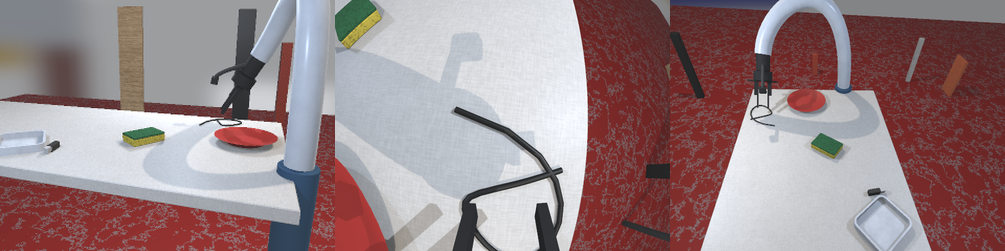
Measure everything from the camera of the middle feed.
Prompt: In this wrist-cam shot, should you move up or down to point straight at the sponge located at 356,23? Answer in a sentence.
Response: To face the sponge located at 356,23 head-on, the arm should shift in its camera frame up.

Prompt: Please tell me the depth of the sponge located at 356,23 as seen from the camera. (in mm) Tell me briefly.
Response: The depth of the sponge located at 356,23 is 124 mm.

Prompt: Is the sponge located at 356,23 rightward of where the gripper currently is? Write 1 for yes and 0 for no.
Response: 0

